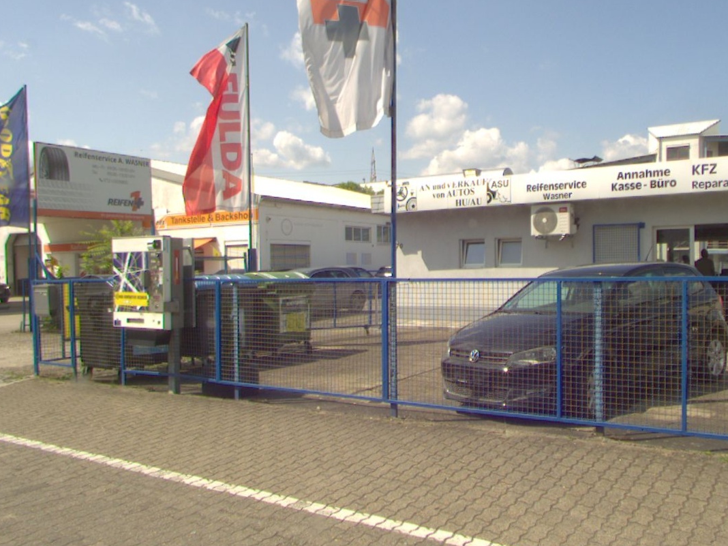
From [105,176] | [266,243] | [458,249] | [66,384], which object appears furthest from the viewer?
[266,243]

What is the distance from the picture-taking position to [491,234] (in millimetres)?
15830

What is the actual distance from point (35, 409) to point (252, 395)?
89.3 inches

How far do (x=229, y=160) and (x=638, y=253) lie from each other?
8580 millimetres

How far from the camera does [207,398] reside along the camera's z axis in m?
7.60

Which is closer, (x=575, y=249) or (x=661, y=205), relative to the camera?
(x=661, y=205)

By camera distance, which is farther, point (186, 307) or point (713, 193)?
point (713, 193)

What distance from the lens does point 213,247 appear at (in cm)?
3225

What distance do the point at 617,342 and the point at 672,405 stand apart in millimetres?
1994

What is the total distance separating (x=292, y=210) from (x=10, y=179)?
15.4 m

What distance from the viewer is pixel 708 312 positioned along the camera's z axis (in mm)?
4643

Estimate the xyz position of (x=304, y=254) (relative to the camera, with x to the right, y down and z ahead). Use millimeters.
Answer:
(-2837, -872, 33039)

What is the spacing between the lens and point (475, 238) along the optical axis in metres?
16.1

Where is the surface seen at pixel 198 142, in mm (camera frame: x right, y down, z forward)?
(-3104, -2383, 12974)

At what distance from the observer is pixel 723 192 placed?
12367 mm

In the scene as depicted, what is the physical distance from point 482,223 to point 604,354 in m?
11.0

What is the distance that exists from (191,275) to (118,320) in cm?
102

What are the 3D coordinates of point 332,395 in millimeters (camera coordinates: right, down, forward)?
(-360, 1387, 7938)

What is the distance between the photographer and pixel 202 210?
13.2 m

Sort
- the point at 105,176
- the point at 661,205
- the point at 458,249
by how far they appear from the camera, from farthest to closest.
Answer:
the point at 458,249
the point at 661,205
the point at 105,176

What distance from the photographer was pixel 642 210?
13758 mm

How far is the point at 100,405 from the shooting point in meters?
7.25
